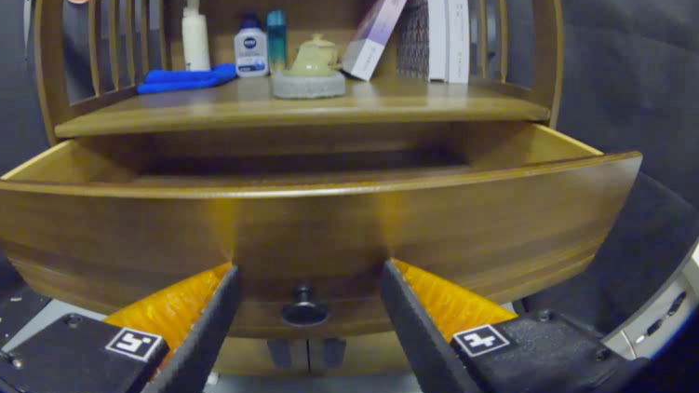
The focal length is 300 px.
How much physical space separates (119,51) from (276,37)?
0.279 metres

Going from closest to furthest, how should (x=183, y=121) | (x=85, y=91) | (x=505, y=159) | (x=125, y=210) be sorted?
(x=125, y=210) < (x=183, y=121) < (x=505, y=159) < (x=85, y=91)

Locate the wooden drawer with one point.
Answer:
[298, 229]

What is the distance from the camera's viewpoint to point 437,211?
139 millimetres

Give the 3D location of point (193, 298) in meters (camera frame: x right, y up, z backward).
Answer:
(-0.062, -0.052, -0.106)

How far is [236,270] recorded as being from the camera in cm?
13.6

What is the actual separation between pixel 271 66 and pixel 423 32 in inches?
10.99

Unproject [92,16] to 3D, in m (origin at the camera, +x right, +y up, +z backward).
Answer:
(-0.329, 0.254, -0.203)

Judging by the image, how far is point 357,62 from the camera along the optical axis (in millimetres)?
390

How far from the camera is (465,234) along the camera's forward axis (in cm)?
15.2

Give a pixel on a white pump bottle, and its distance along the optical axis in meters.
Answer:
(195, 32), 0.386 meters

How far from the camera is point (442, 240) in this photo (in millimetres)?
151

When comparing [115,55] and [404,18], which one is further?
[404,18]

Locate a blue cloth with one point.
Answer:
(186,79)

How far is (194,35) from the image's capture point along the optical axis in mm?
388

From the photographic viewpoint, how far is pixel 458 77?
410mm

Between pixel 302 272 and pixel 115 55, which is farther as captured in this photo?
pixel 115 55

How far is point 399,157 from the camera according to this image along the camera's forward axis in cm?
42.8

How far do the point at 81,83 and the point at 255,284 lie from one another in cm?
104.1

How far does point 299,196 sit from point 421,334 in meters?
0.079
